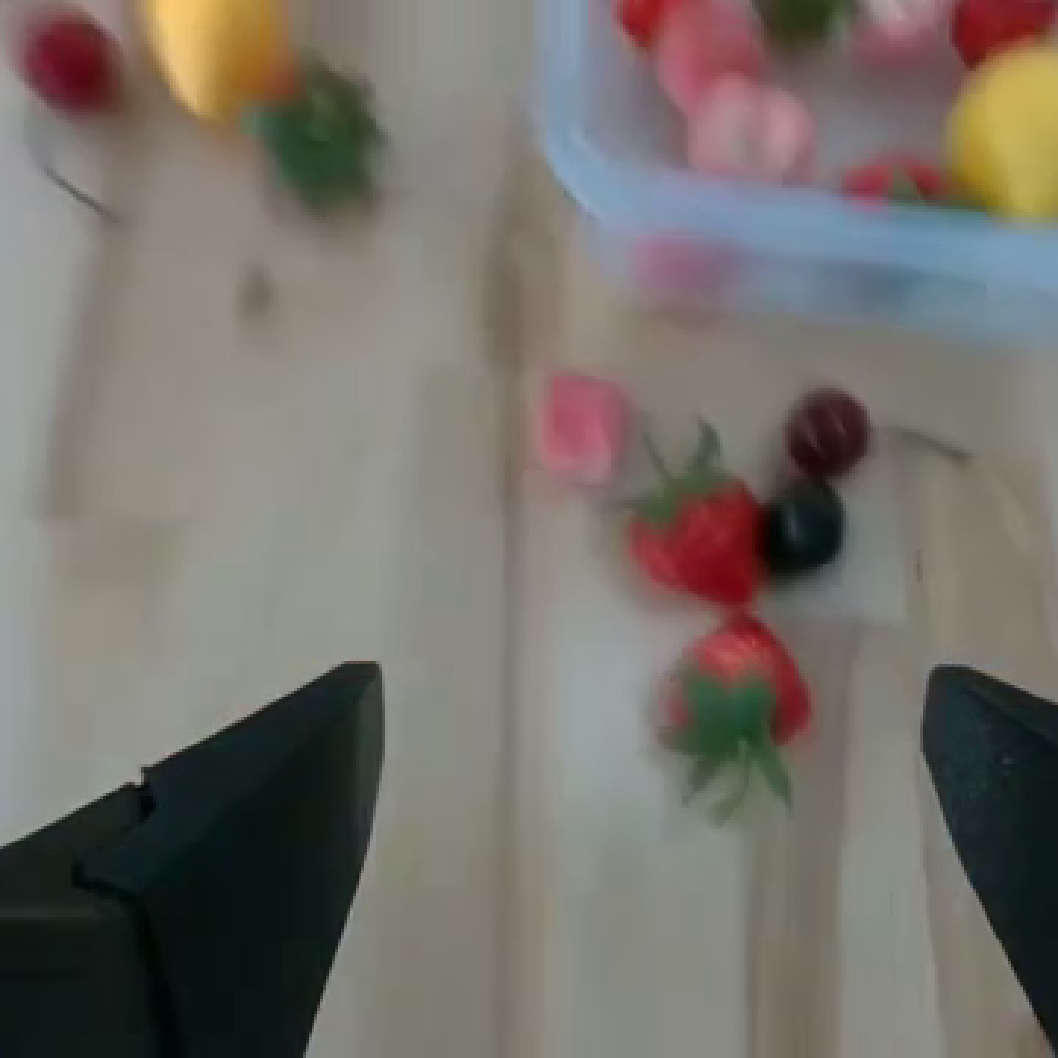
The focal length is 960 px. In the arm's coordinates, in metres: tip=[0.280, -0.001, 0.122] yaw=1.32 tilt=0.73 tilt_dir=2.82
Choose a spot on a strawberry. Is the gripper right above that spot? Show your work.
Strawberry: at (697, 515)
Where the gripper would land: (585, 817)
Gap right in the image ≈ 0.024 m
Gap up in the image ≈ 0.064 m
Image right, in the arm's axes = (cos(yaw), sin(yaw)) = (cos(1.32), sin(1.32)) = (0.248, 0.969)
Image up, in the arm's axes = (-sin(yaw), cos(yaw)) = (-0.969, 0.248)
Move = gap right × image right + gap up × image up = 0.024 × (0.248, 0.969) + 0.064 × (-0.969, 0.248) = (-0.056, 0.039) m
New position = tip + move = (0.280, -0.001) + (-0.056, 0.039) = (0.224, 0.038) m
Length of the move = √((-0.056)² + 0.039²) = 0.068 m
Lined up (within 0.02 m)? 0.068 ≥ 0.02, so no
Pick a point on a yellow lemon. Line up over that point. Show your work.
Yellow lemon: at (1038, 104)
Where the gripper would land: (585, 817)
Gap right in the image ≈ 0.114 m
Gap up in the image ≈ 0.173 m
Image right, in the arm's axes = (cos(yaw), sin(yaw)) = (cos(1.32), sin(1.32)) = (0.248, 0.969)
Image up, in the arm's axes = (-sin(yaw), cos(yaw)) = (-0.969, 0.248)
Move = gap right × image right + gap up × image up = 0.114 × (0.248, 0.969) + 0.173 × (-0.969, 0.248) = (-0.139, 0.153) m
New position = tip + move = (0.280, -0.001) + (-0.139, 0.153) = (0.141, 0.152) m
Length of the move = √((-0.139)² + 0.153²) = 0.207 m
Lined up before moving (within 0.02 m)? 0.207 ≥ 0.02, so no
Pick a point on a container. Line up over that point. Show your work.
Container: at (1056, 277)
Where the gripper would land: (585, 817)
Gap right in the image ≈ 0.096 m
Gap up in the image ≈ 0.105 m
Image right, in the arm's axes = (cos(yaw), sin(yaw)) = (cos(1.32), sin(1.32)) = (0.248, 0.969)
Image up, in the arm's axes = (-sin(yaw), cos(yaw)) = (-0.969, 0.248)
Move = gap right × image right + gap up × image up = 0.096 × (0.248, 0.969) + 0.105 × (-0.969, 0.248) = (-0.078, 0.119) m
New position = tip + move = (0.280, -0.001) + (-0.078, 0.119) = (0.202, 0.118) m
Length of the move = √((-0.078)² + 0.119²) = 0.142 m
Lined up before moving (within 0.02 m)? 0.142 ≥ 0.02, so no
